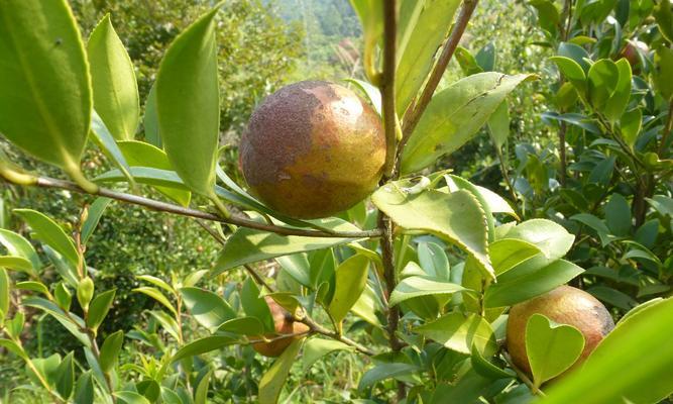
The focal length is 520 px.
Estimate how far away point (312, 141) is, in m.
0.134
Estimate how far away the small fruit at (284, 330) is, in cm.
26.1
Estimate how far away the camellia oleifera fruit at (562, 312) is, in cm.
18.6
